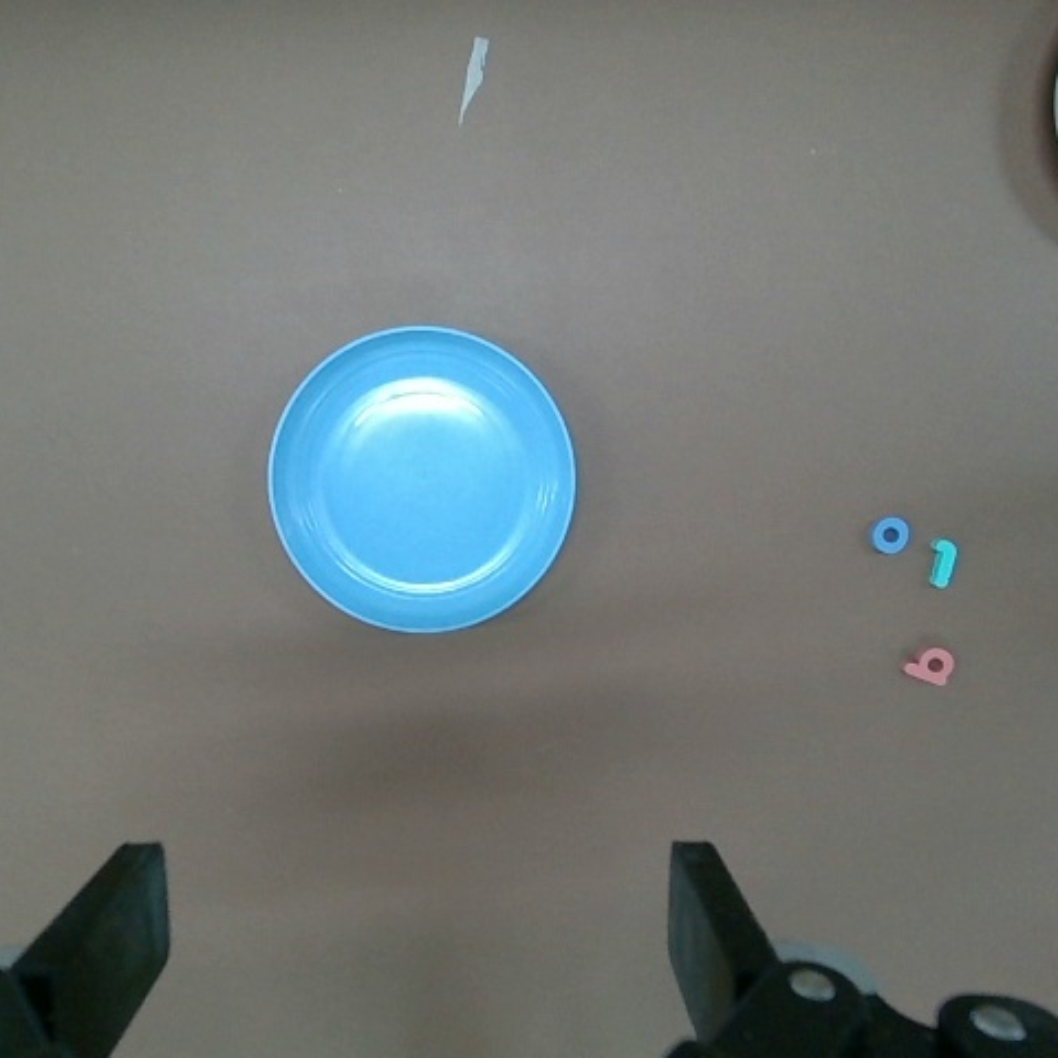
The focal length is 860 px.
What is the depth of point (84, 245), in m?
0.55
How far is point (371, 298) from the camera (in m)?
0.56
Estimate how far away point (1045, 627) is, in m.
0.60
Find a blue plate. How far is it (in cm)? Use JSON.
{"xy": [419, 474], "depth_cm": 56.9}
